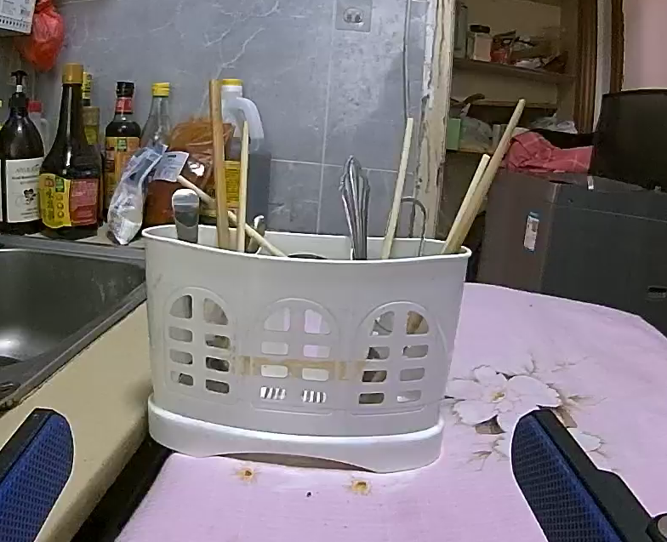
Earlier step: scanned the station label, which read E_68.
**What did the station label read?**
E_68

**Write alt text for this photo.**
A white utensil holder with chopsticks and cutlery stands on a pink floral cloth beside a kitchen sink.

**Of the two, the spot at (620, 67) and the spot at (346, 305), which is closest to the camera?**
the spot at (346, 305)

**Tell me if the spot at (61, 522) is farther away than the spot at (450, 268). Return a boolean.**
false

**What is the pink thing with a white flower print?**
a tablecloth

**I'm trying to figure out if the spot at (308, 511) or the spot at (85, 24) is closer to the camera. Which?**
the spot at (308, 511)

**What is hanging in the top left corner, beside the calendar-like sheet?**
a red plastic bag

**The white slotted utensil holder at (306, 351) is how far from the camera in metres?**
around 0.272m

